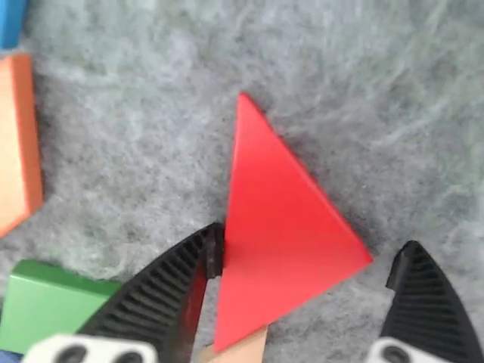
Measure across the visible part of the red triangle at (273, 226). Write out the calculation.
True size: about 4.1 cm
Endpoints: (226, 222), (355, 234)
Size in pixels = sqrt((355 - 226)^2 + (234 - 222)^2) = 130 px
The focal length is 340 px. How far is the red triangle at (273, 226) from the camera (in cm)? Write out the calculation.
Distance = focal length * true size / size in pixels = 340 * 4.1 / 130 = 10.7 cm
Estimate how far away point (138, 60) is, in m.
0.098
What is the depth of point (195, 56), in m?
0.098
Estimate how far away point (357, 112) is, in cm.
10.4
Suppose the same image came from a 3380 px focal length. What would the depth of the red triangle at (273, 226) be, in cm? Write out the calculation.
Distance = focal length * true size / size in pixels = 3380 * 4.1 / 130 = 106.6 cm
